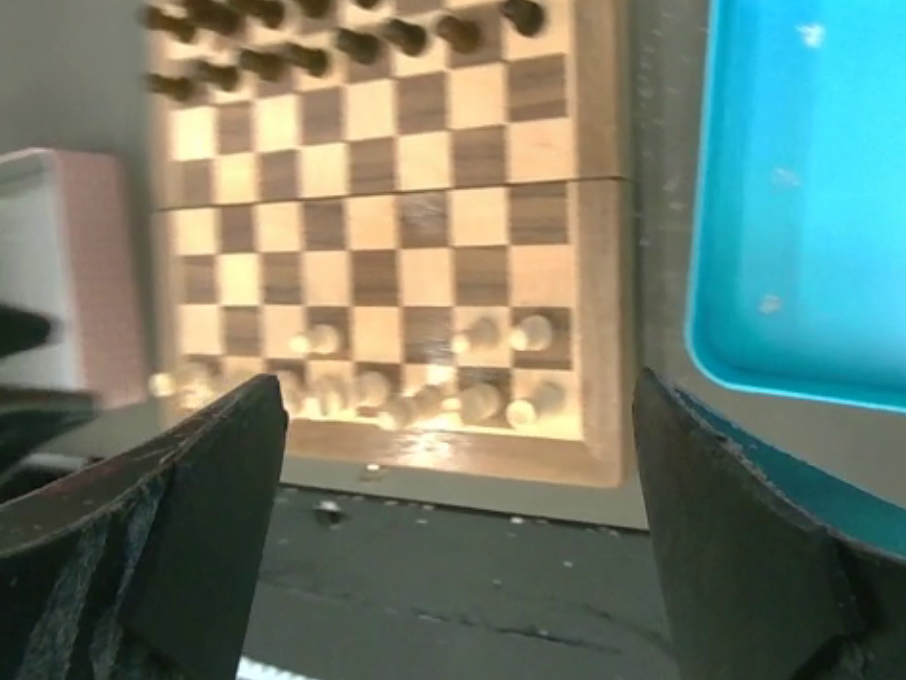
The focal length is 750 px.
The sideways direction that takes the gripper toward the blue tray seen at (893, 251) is right.
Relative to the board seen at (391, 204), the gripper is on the right.
